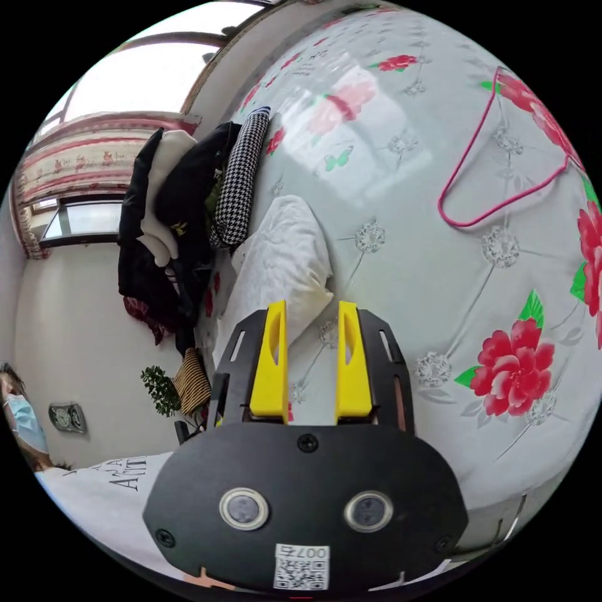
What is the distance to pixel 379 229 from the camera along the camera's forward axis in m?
0.141

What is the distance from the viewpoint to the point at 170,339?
1.274 meters

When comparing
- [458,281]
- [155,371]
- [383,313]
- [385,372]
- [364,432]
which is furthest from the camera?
[155,371]

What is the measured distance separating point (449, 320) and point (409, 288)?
1.58 inches

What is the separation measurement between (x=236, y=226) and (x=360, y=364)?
0.337m

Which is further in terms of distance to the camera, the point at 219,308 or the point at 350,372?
the point at 219,308

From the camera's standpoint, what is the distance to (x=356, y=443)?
0.142 feet

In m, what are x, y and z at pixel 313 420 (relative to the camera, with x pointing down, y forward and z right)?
(0.150, 0.208, 0.013)

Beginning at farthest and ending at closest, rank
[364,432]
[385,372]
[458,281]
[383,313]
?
1. [383,313]
2. [458,281]
3. [385,372]
4. [364,432]

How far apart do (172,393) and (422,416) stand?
1285 millimetres

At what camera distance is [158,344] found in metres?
1.179

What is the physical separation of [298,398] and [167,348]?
1.539 meters

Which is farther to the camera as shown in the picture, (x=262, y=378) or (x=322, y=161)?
(x=322, y=161)

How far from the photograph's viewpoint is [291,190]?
0.230 m

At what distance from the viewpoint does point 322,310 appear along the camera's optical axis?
0.621 ft

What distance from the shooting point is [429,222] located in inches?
4.25

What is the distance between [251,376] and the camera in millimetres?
71

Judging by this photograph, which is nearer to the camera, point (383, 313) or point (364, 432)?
point (364, 432)

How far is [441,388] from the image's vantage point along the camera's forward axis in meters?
0.104

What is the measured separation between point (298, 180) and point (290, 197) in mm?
31

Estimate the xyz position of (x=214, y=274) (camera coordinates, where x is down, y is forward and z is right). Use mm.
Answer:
(-110, 524, -287)

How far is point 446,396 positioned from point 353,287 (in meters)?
0.128

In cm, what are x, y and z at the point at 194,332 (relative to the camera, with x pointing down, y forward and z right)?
(13.6, 89.3, -62.2)
